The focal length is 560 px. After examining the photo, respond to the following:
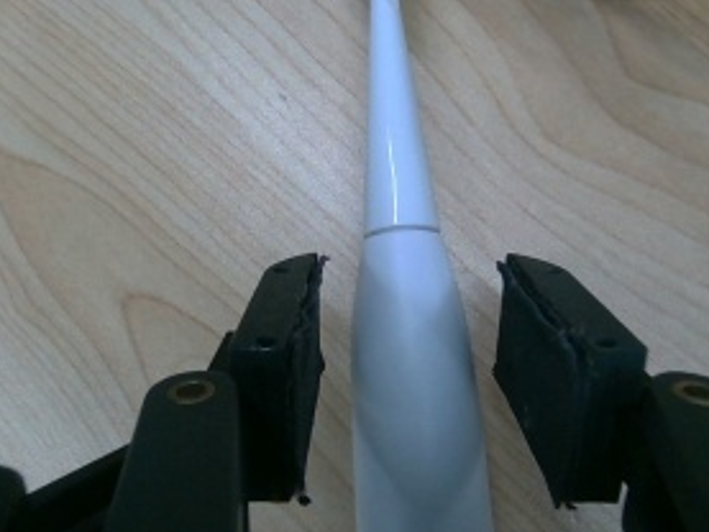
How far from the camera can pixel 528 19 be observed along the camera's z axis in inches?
5.20

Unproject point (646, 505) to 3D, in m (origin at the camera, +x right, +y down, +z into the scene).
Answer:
(0.035, 0.028, 0.065)

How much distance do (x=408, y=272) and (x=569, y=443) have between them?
35mm

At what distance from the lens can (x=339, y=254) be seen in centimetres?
12.6

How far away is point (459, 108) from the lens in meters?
0.130

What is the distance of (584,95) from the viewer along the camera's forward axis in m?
0.127

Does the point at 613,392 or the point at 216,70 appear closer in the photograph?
the point at 613,392

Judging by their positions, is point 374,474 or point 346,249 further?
point 346,249

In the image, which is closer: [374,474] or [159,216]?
[374,474]

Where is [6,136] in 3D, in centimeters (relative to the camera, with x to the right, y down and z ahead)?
(-8.7, -3.2, 13.9)

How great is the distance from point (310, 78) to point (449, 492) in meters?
0.098

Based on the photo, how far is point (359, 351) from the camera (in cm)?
9.2

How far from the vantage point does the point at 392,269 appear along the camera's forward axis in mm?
91

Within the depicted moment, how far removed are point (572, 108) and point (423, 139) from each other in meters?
0.036

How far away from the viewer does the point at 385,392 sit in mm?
87

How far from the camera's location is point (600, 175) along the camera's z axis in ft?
0.405

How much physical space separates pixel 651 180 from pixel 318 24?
0.284 ft

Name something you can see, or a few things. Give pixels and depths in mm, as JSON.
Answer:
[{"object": "white toothbrush", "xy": [400, 315], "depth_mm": 89}]
